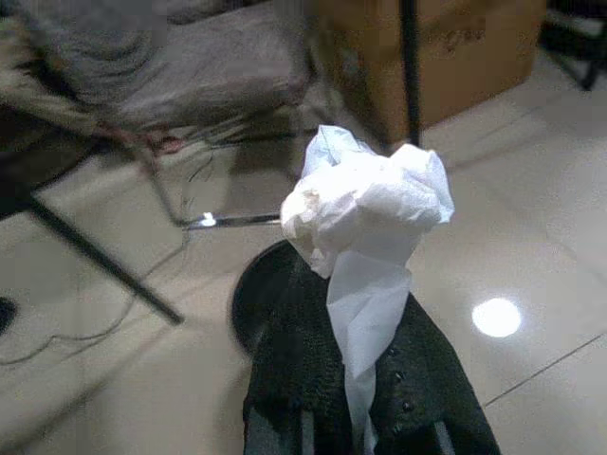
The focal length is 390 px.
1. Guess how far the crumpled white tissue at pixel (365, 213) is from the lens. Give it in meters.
Approx. 0.063 m.
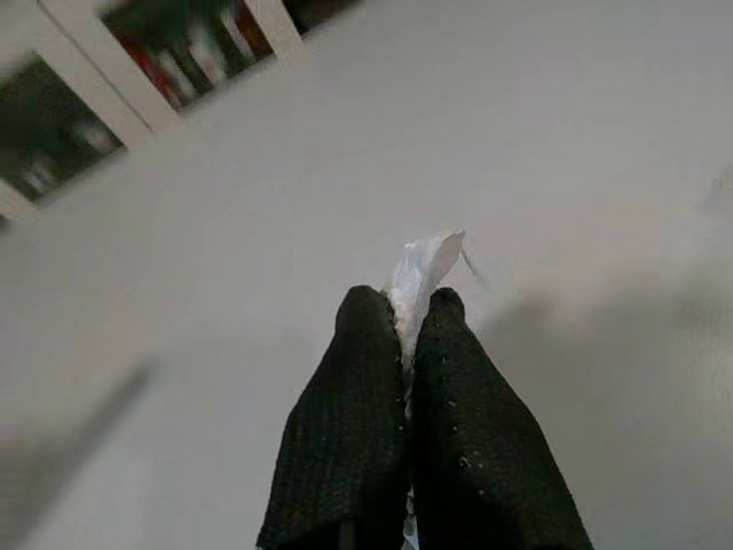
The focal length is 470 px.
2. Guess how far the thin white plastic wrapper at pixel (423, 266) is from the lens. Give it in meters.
Approx. 0.092 m.
